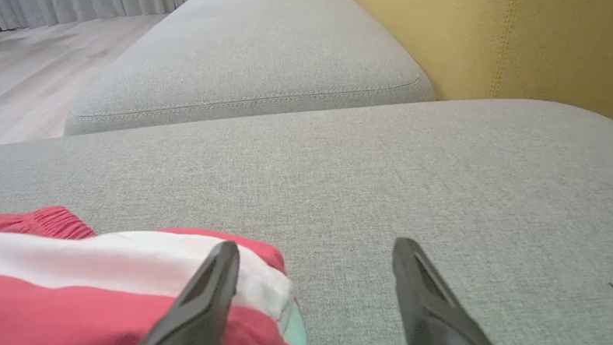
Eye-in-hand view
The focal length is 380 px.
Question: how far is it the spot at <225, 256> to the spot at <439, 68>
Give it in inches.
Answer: 24.0 in

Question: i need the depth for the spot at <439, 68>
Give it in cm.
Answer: 62.9 cm

